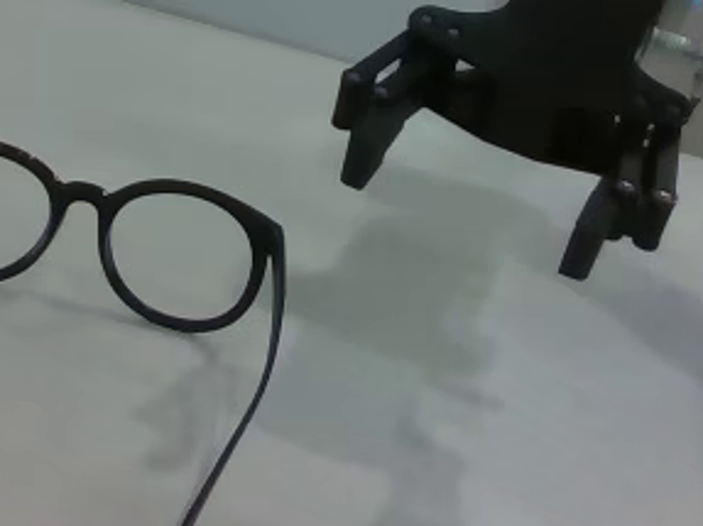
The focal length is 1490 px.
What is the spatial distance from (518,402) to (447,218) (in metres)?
0.176

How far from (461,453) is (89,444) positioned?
12.9 centimetres

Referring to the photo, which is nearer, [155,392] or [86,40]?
[155,392]

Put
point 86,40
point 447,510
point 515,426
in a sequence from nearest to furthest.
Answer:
point 447,510 < point 515,426 < point 86,40

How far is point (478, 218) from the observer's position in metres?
0.728

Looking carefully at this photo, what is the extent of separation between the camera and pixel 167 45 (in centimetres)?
87.8

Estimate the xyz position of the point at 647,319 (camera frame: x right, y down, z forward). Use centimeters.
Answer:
(12.5, 2.3, 66.4)

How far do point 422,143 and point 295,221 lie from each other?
0.171 metres

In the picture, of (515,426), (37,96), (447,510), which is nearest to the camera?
(447,510)

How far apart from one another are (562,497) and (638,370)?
0.122m

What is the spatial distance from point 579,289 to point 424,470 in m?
0.202

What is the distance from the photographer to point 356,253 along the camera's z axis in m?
0.652

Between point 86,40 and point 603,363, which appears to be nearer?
point 603,363

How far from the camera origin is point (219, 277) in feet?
1.942

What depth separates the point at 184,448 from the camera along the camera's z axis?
1.537ft

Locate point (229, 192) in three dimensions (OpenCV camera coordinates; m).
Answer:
(-0.056, -0.032, 0.682)

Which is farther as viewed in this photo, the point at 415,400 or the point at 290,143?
the point at 290,143

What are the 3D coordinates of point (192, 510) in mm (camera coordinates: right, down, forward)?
(-47, 72, 440)

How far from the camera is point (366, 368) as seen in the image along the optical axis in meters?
0.552

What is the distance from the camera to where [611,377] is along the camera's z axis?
0.598 m

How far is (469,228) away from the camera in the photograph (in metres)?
0.715

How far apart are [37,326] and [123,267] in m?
0.068

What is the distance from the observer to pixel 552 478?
20.15 inches
